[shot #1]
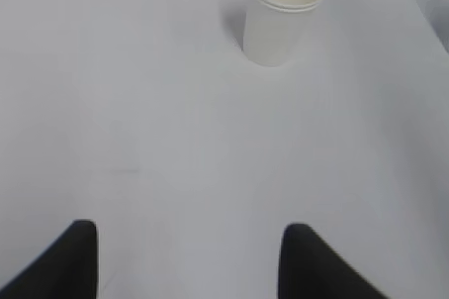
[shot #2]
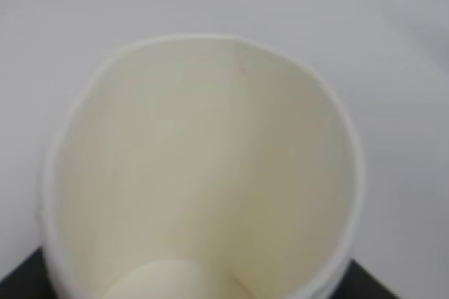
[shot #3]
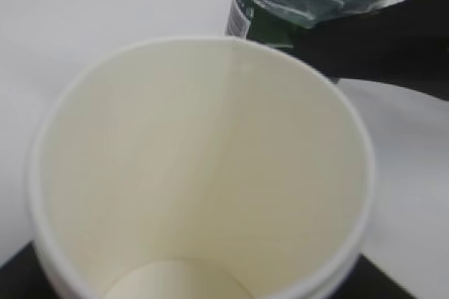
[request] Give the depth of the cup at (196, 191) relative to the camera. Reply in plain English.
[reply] Estimated at 5.6 inches.
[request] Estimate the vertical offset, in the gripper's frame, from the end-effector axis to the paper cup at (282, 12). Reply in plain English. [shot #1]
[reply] 0.1 inches up in the tool frame.
